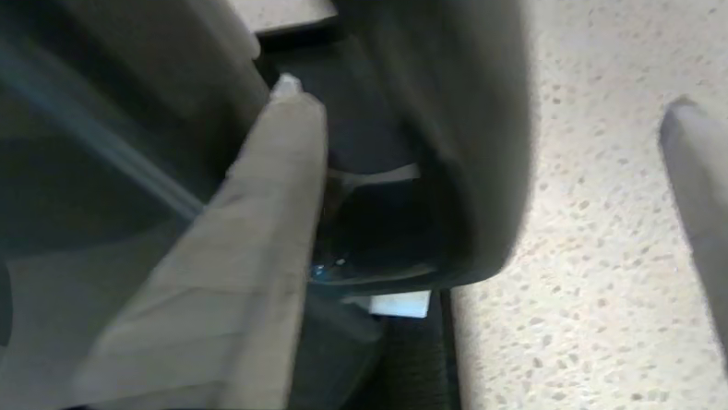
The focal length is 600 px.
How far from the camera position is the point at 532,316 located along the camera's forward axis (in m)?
0.223

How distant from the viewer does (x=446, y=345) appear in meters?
0.227

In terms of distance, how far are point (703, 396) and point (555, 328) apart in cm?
5.4

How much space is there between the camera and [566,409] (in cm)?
20.9

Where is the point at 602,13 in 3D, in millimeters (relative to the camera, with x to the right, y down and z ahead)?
(109, -87, 255)

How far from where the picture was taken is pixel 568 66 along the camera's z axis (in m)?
0.254

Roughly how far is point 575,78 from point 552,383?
0.421 feet

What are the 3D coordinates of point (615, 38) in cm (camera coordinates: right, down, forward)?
(11.2, -7.4, 24.9)

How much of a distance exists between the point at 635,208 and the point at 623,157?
23mm

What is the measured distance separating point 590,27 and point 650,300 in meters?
0.124

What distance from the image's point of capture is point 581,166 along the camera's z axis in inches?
9.33

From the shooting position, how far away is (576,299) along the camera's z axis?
220mm

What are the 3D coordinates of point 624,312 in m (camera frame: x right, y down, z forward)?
(0.096, 0.040, 0.213)

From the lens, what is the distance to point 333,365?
0.611ft

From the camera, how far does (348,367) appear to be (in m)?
0.194

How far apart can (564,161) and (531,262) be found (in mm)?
46

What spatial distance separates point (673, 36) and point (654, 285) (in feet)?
0.365

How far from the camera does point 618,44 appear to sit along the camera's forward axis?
0.815ft
